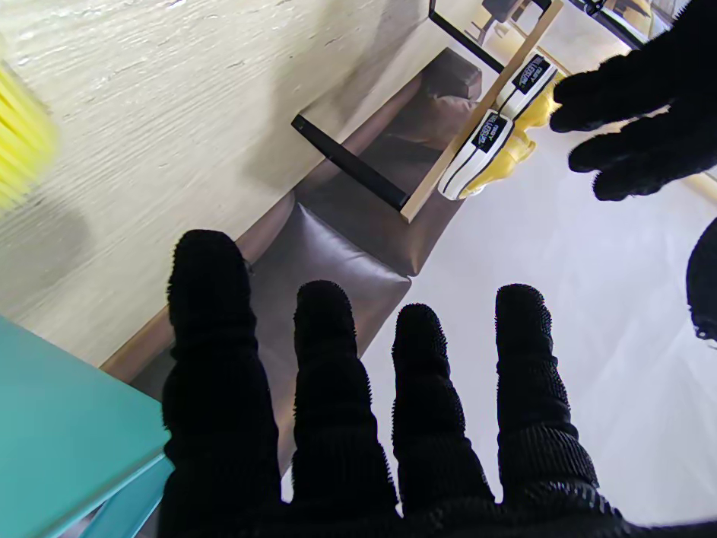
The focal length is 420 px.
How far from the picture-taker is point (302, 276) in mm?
592

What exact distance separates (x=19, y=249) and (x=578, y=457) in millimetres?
312

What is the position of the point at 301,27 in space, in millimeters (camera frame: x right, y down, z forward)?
(-48, -209, 367)

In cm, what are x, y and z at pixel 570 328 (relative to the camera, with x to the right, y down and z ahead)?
(33.6, 9.4, 61.8)

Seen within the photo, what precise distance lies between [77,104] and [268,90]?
186mm

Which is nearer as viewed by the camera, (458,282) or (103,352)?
(103,352)

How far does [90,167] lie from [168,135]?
0.199 ft

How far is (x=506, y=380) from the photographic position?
0.367ft

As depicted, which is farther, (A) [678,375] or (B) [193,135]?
(A) [678,375]

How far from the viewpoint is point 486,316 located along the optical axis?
0.61 metres

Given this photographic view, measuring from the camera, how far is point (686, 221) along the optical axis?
2.479 feet

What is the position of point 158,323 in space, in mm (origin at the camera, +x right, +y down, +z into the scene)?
(-231, 63, 526)

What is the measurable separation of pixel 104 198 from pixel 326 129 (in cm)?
33.1

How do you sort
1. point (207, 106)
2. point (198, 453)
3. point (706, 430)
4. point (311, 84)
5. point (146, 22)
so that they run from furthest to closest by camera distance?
1. point (706, 430)
2. point (311, 84)
3. point (207, 106)
4. point (146, 22)
5. point (198, 453)

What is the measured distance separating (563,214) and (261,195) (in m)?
0.52

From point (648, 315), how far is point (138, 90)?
758 mm

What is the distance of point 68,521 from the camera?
15.1cm

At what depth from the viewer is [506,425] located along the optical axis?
0.340 feet

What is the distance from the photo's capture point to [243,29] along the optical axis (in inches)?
12.18

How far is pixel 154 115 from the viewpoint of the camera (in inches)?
11.53

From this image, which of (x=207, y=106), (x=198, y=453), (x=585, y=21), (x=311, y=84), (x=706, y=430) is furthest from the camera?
(x=585, y=21)

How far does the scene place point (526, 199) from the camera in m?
0.71

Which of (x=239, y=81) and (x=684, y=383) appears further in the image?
(x=684, y=383)
